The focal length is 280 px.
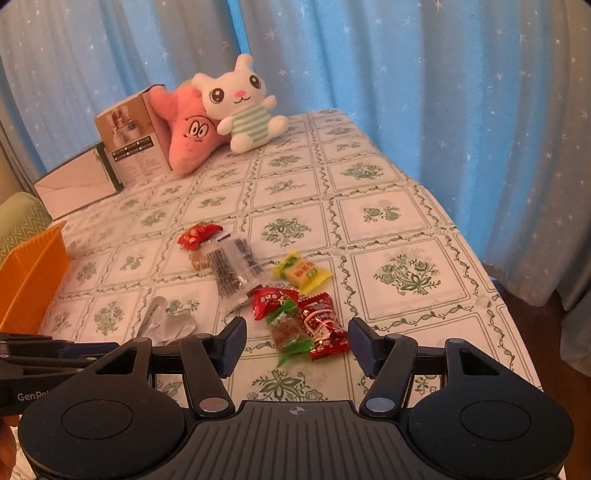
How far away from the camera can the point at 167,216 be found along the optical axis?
383 mm

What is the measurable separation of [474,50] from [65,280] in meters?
0.943

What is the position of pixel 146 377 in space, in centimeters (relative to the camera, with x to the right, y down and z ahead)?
(-4.0, 3.6, 6.1)

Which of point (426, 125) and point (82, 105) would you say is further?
point (82, 105)

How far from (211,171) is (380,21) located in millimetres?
539

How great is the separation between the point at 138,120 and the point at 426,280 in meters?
0.570

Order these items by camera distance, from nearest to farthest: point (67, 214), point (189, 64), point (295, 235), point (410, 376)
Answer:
point (410, 376)
point (295, 235)
point (67, 214)
point (189, 64)

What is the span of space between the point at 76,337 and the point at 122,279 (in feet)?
0.314

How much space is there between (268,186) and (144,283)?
203mm

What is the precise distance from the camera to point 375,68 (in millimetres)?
600

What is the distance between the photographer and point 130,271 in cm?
31.0

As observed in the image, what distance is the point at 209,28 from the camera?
0.519 meters

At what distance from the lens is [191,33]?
536 mm

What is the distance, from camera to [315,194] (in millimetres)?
339

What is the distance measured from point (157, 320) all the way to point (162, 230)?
0.158 meters

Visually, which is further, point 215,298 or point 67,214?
point 67,214

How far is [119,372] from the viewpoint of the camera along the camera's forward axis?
67mm

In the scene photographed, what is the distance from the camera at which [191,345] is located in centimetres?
8.4

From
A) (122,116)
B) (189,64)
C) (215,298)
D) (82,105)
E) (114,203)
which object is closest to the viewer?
(215,298)

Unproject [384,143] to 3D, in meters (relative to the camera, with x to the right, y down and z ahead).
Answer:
(0.245, -0.269, 0.728)

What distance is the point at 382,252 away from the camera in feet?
0.812

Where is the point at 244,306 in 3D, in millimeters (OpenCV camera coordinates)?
(-44, 56, 233)

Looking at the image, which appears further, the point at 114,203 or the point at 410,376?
the point at 114,203
